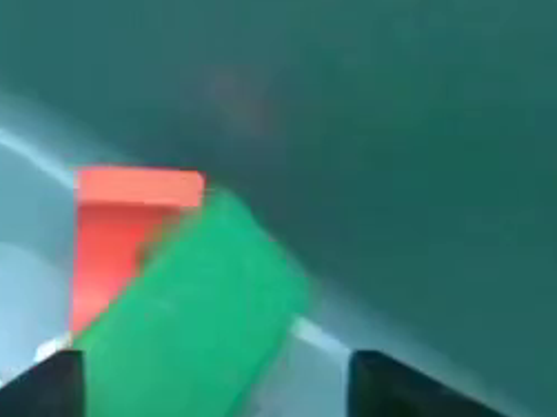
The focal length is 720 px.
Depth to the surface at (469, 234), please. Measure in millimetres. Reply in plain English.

Along the camera's viewing axis, the surface at (469, 234) is 164 millimetres out.

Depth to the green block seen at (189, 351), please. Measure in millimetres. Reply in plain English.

Along the camera's viewing axis, the green block seen at (189, 351) is 124 millimetres out.

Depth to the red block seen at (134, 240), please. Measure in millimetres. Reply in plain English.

Along the camera's viewing axis, the red block seen at (134, 240) is 147 millimetres out.

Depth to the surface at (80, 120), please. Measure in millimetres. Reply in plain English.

Along the camera's viewing axis, the surface at (80, 120) is 197 millimetres out.

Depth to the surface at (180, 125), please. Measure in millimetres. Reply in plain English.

Along the camera's viewing axis, the surface at (180, 125) is 183 millimetres out.

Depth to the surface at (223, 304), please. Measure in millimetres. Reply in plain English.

Along the camera's viewing axis, the surface at (223, 304) is 133 millimetres out.

